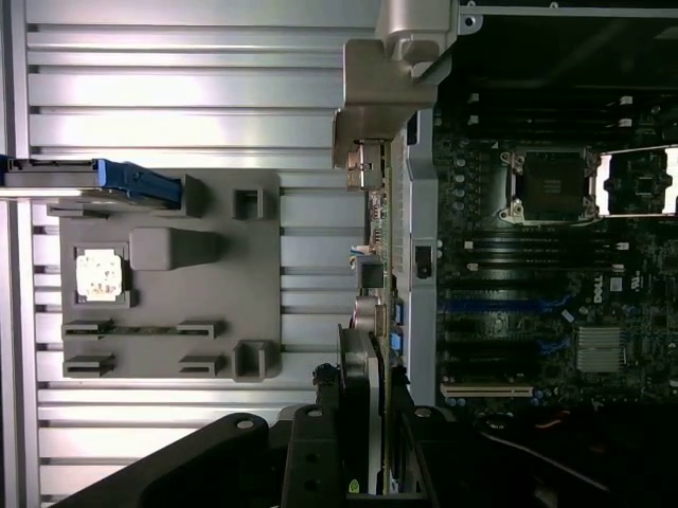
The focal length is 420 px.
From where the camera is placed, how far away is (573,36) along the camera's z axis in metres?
0.28

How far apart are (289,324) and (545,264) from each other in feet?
0.85

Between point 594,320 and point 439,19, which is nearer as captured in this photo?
point 439,19

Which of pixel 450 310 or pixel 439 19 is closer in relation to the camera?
pixel 439 19

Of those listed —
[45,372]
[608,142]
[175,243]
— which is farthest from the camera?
[45,372]

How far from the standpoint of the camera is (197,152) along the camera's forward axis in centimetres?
41.6

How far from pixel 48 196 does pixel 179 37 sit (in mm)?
229

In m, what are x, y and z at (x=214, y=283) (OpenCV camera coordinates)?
(-0.123, 0.024, 0.417)

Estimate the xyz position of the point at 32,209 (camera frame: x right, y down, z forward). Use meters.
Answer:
(-0.310, -0.051, 0.418)

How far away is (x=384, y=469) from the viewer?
127 mm

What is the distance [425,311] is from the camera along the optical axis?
0.26 metres

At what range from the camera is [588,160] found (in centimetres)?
39.6

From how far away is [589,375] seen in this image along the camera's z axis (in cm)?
41.0

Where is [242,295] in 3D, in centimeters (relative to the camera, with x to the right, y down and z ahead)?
(-9.6, 3.7, 41.8)

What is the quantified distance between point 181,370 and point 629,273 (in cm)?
44.8

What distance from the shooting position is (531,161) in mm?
397

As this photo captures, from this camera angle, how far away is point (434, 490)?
0.249ft

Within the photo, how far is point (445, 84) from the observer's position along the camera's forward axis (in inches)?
15.33

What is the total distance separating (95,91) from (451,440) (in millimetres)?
466

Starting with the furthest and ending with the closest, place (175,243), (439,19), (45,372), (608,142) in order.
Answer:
1. (45,372)
2. (608,142)
3. (175,243)
4. (439,19)

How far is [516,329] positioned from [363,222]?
7.21 inches

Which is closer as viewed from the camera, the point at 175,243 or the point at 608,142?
the point at 175,243

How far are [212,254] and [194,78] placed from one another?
0.18m
